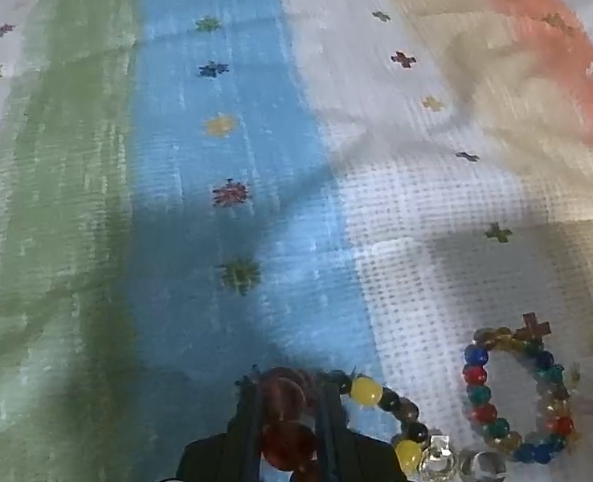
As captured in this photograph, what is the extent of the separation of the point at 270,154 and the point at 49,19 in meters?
0.272

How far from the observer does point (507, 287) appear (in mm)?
238

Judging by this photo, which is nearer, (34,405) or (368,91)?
(34,405)

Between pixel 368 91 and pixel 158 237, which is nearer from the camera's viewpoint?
pixel 158 237

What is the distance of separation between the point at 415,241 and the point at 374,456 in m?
0.178

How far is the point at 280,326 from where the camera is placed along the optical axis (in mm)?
227

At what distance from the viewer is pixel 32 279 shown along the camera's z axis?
9.31 inches

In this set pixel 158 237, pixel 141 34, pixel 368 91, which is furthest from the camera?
pixel 141 34

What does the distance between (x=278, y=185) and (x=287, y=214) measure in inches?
0.84

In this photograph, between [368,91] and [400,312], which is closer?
[400,312]

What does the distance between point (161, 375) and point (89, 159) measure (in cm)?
14.9

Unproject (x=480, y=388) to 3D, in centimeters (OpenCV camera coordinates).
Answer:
(8.6, 6.7, 21.0)

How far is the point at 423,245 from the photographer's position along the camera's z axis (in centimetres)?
24.9

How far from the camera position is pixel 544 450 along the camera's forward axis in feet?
0.633

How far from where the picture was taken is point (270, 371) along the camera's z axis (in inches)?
8.48

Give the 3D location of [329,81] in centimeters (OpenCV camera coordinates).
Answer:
(2.2, -10.9, 32.3)

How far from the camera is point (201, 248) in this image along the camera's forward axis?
24.9cm

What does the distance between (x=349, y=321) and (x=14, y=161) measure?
0.235 meters

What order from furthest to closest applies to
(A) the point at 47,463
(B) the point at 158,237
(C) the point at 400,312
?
(B) the point at 158,237 > (C) the point at 400,312 > (A) the point at 47,463

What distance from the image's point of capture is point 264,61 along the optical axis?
0.334m

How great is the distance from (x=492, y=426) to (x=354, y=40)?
28.4 centimetres

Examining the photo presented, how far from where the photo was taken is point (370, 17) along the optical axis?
1.219 ft

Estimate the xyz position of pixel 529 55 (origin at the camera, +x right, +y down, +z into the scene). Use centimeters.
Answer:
(19.0, -15.5, 35.4)
